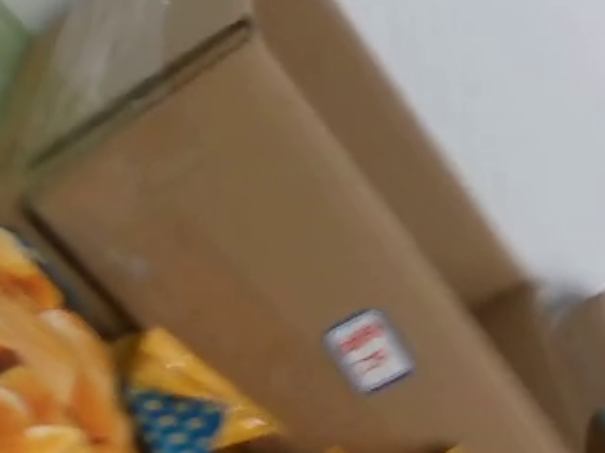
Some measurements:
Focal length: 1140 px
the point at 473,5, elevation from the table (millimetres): 211
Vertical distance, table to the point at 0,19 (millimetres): 0
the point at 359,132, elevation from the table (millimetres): 122
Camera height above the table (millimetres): 233
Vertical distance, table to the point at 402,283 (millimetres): 140
